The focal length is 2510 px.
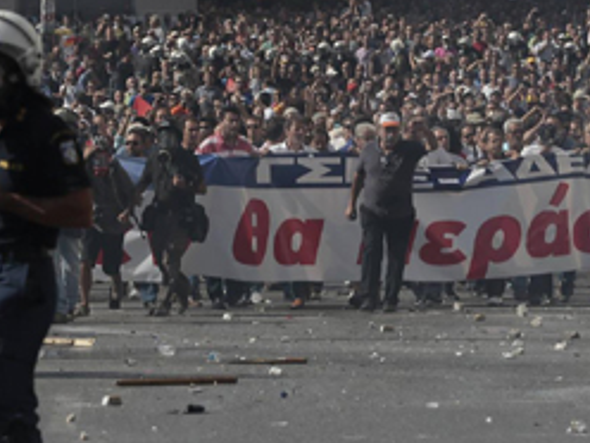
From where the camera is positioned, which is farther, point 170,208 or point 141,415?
point 170,208

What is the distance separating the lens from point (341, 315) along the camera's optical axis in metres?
20.2

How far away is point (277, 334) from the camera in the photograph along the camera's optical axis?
1814cm

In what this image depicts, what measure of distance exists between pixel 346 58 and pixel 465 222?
20.8m

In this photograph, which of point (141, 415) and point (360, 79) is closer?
point (141, 415)

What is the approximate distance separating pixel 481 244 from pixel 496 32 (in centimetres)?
2815

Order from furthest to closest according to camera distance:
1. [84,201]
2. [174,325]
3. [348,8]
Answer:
[348,8]
[174,325]
[84,201]

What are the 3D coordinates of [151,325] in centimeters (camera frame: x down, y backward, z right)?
(78, -1904, -109)

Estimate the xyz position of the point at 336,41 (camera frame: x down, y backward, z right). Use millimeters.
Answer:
(-3268, -45559, 758)

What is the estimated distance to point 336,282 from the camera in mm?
21725

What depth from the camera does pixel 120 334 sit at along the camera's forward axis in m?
18.0

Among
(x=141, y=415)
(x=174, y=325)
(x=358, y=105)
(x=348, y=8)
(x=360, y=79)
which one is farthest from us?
(x=348, y=8)

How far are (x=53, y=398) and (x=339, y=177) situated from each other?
27.9ft

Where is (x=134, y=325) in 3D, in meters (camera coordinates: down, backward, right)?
(0.78, -18.99, -1.22)

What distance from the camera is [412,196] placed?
2080cm

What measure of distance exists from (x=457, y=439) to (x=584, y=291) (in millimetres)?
11931

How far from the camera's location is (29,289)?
7.43 meters

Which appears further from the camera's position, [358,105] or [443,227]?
[358,105]

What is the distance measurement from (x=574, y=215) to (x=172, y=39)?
76.3 ft

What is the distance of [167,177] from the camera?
20150 mm

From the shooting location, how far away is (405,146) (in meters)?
20.1

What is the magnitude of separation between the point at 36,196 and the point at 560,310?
44.5ft

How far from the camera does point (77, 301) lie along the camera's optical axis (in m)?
19.5
